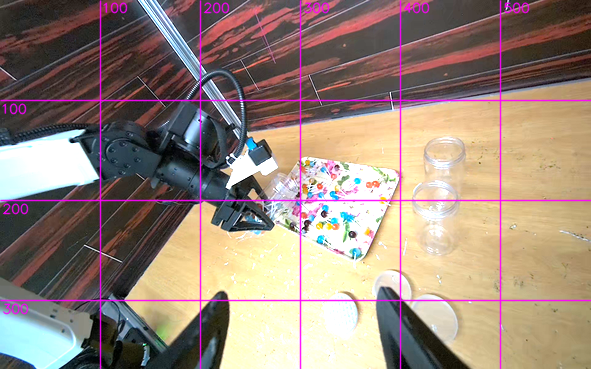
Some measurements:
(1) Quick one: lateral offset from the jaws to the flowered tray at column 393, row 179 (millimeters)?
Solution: 203 mm to the right
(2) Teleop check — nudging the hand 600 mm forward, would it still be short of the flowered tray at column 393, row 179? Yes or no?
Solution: no
